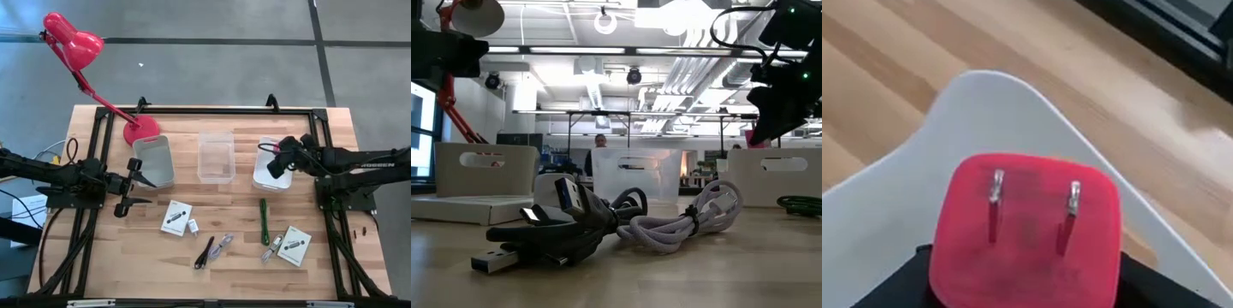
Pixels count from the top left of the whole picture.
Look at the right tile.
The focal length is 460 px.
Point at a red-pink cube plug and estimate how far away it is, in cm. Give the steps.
Location: (1026, 248)
Endpoints: (938, 227), (1119, 254)
Size in the image = sqrt((1119 - 938)^2 + (254 - 227)^2) = 183 px
True size ≈ 3.1 cm
Depth = focal length * true size / size in the image = 460 * 3.1 / 183 = 7.8 cm
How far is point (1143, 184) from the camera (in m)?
0.250
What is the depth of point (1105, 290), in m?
0.074
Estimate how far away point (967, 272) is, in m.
0.076
